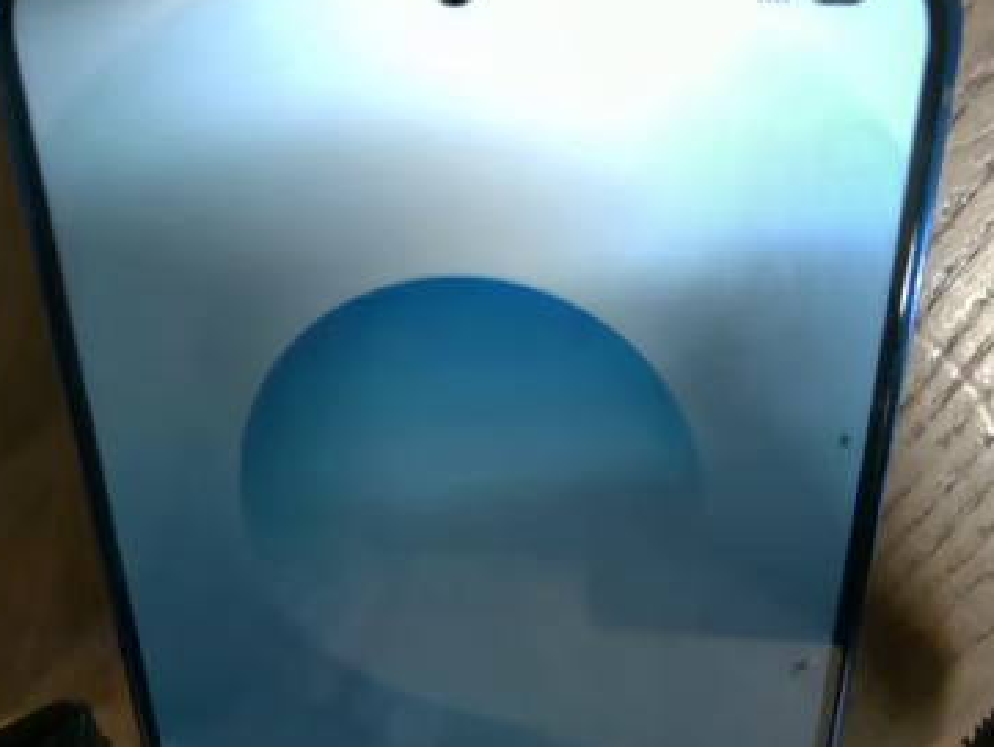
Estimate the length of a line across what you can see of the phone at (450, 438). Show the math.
True size ~ 7.6 cm
Edges: (81, 438), (887, 438)
Size in pixels = 887 - 81 = 806 px
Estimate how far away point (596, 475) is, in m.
0.083
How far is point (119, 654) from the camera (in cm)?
10.5
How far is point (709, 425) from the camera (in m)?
0.081
